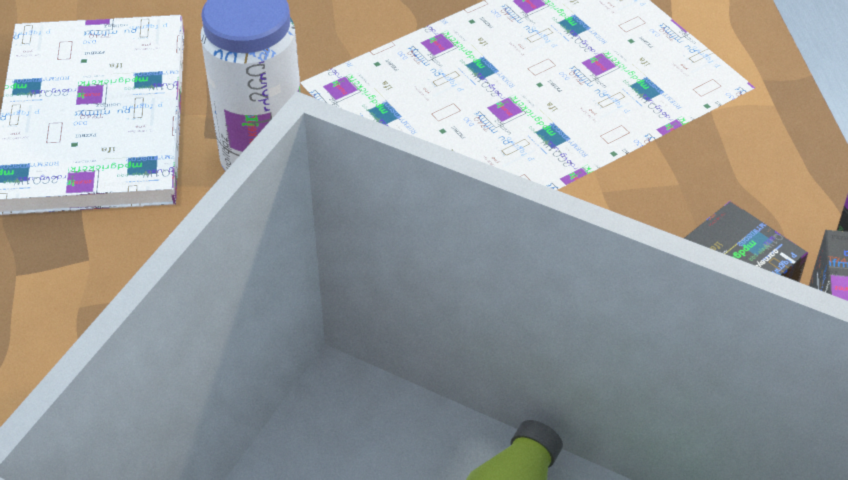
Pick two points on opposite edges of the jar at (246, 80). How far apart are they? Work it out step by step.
True size ≈ 6.4 cm
Opposite edges: (209, 86), (298, 73)
Apparent size = √((298 − 209)² + (86 − 73)²) = 90 px
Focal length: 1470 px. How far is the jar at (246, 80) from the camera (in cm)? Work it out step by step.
Depth = focal length × true size / apparent size = 1470 × 6.4 / 90 = 104.5 cm
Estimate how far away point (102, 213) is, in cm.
108.5
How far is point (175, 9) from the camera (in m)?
1.240
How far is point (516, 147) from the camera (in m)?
1.128
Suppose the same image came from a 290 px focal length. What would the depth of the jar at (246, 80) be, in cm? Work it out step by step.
Depth = focal length × true size / apparent size = 290 × 6.4 / 90 = 20.6 cm
